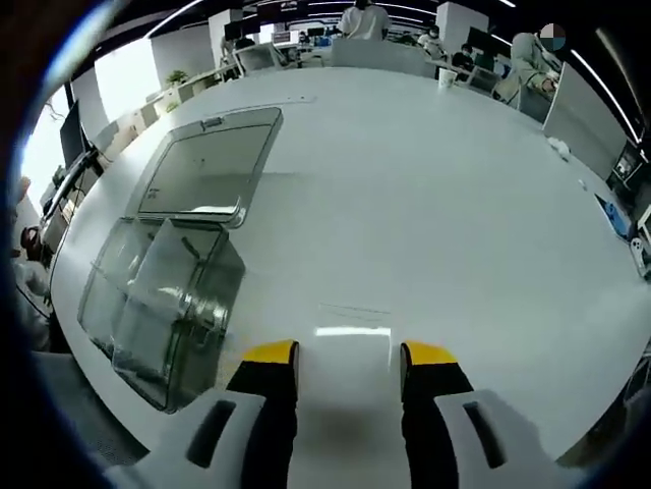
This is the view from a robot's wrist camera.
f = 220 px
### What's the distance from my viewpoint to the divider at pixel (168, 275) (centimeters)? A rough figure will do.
Around 9 cm.

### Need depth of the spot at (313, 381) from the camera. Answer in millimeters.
I'd say 107 mm.

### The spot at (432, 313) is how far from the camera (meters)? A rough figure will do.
The spot at (432, 313) sits about 0.13 m away.

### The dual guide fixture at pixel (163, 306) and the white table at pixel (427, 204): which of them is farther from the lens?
The farther one is the white table.

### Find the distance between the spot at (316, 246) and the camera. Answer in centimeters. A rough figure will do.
Somewhere near 16 cm.

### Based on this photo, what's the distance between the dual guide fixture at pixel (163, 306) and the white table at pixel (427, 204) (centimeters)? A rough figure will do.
Close to 22 cm.

